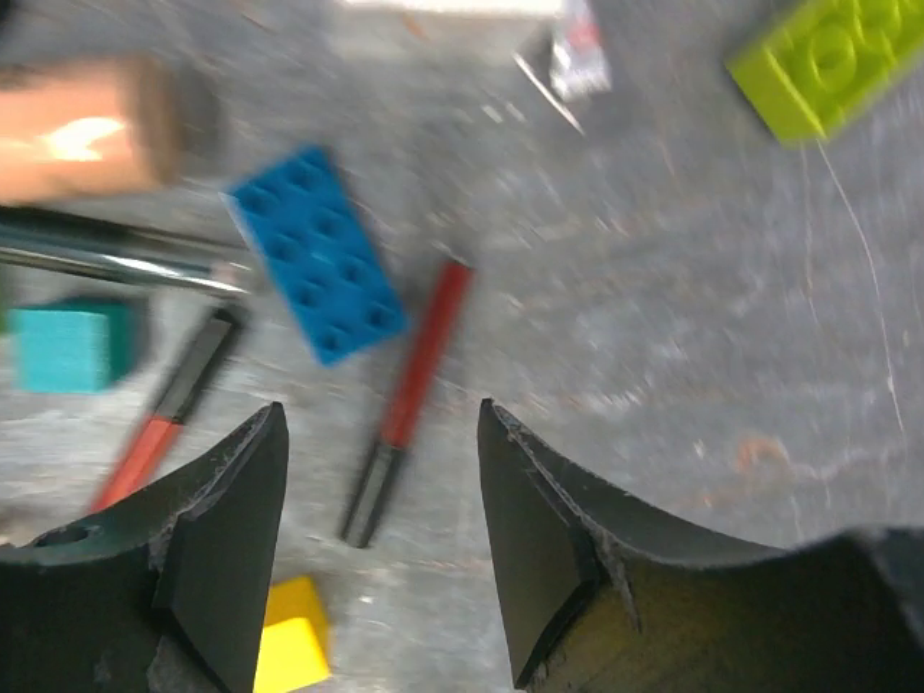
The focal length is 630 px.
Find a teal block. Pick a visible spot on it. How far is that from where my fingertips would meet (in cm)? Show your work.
Where the fingertips would meet: at (381, 419), depth ≈ 15.0 cm
Teal block: at (74, 332), depth ≈ 17.9 cm
Ahead = object depth − fingertip depth = 17.9 − 15.0 = 2.9 cm
Right of the fingertips ≈ -8.9 cm
Down from the fingertips ≈ -2.1 cm
Straight-line distance = √(ahead² + right² + down²) = √(2.9² + (-8.9)² + (-2.1)²) = 9.6 cm
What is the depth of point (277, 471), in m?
0.136
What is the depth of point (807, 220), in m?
0.210
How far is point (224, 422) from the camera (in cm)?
21.3
